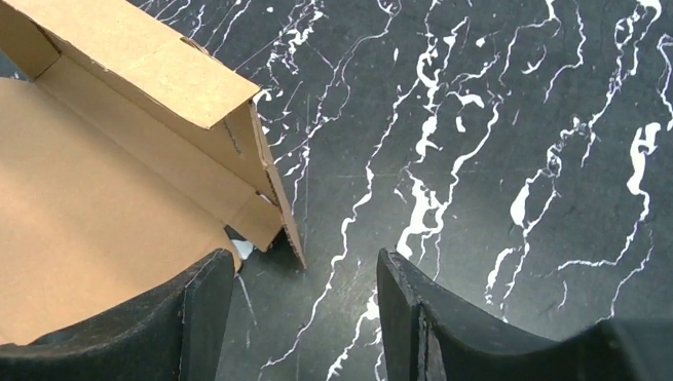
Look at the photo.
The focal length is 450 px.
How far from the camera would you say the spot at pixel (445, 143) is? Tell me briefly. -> The spot at pixel (445, 143) sits 288 millimeters from the camera.
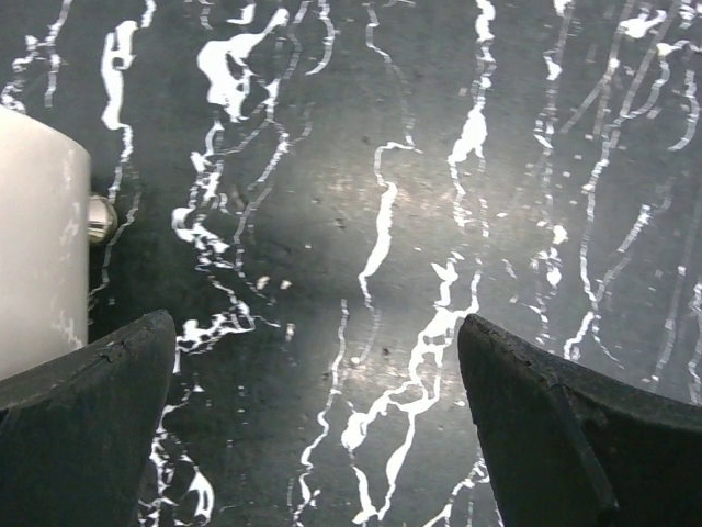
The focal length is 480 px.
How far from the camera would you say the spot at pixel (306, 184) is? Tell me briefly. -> The spot at pixel (306, 184) sits 237 millimeters from the camera.
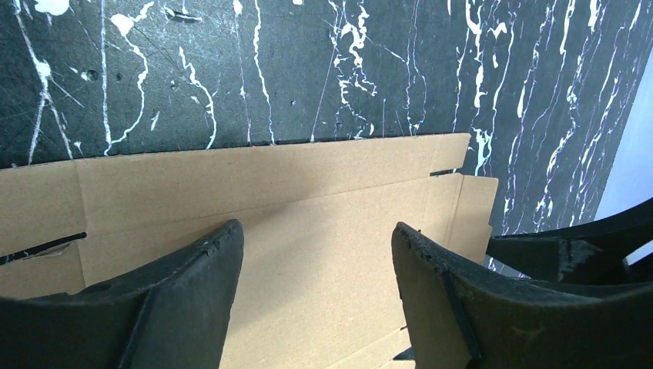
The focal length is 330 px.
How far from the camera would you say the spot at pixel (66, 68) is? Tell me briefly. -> The spot at pixel (66, 68) sits 100 millimeters from the camera.
